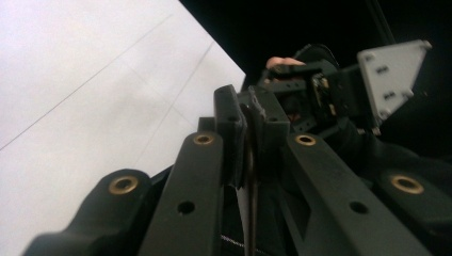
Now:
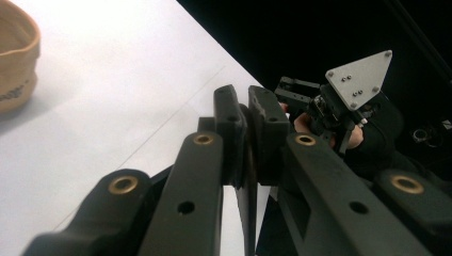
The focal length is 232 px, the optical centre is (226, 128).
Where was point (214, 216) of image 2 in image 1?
on the gripper
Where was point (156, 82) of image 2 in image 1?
[72, 26]
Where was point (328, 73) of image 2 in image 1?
moved
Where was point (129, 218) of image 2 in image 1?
on the gripper
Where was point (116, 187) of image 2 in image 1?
on the gripper
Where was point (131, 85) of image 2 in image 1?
[29, 27]
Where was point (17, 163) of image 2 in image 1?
out of view
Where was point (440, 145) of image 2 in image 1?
hidden
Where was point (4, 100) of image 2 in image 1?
out of view
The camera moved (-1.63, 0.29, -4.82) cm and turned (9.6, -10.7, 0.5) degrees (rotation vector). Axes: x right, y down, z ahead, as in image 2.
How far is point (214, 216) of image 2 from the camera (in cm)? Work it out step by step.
In image 1: it moves with the camera, so can't triangulate
Depth by eye ≈ 5.3 cm
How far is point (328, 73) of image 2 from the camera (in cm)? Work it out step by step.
In image 1: it moved, so can't triangulate
Depth by eye ≈ 26.3 cm
